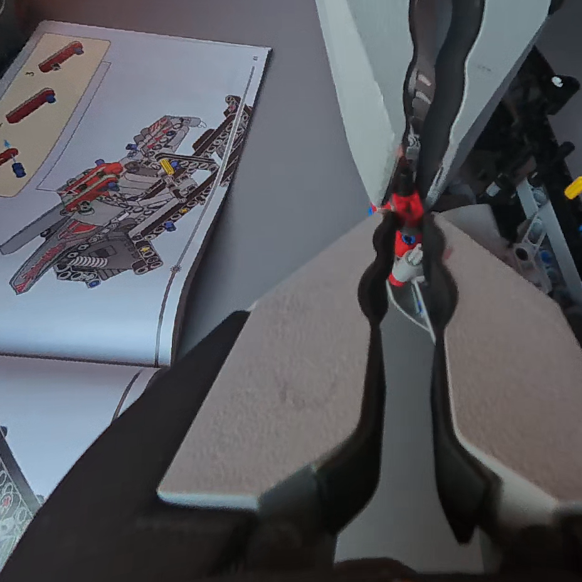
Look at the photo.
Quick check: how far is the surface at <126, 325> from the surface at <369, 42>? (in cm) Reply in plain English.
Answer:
Straight-line distance, the surface at <126, 325> to the surface at <369, 42>: 14 cm.
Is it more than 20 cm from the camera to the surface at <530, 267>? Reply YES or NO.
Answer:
NO
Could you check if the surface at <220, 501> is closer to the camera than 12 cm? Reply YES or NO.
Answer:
YES
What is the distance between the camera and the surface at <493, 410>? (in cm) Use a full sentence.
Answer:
The surface at <493, 410> is at a depth of 7 cm.
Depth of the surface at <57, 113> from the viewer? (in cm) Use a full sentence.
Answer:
The distance between the lens and the surface at <57, 113> is 28 cm.
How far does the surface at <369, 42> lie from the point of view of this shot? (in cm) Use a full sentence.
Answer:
From the viewpoint of this photo, the surface at <369, 42> is 12 cm away.
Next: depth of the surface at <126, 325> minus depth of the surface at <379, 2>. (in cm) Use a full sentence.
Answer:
Measured from the camera, the surface at <126, 325> sits behind the surface at <379, 2> by 10 cm.
